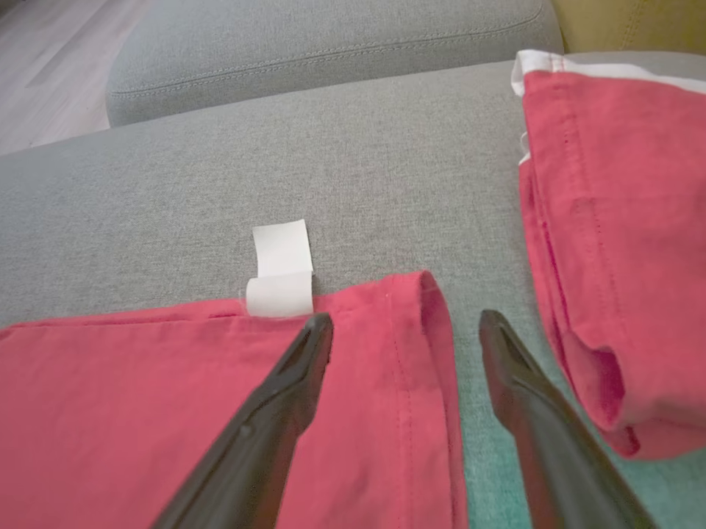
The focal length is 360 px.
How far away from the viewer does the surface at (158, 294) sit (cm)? 17.9
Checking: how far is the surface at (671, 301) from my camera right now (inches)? 3.9
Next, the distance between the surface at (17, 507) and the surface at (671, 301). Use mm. 241
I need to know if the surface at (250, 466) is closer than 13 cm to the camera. yes
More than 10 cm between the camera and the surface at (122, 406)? yes
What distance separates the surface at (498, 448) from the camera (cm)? 11.2
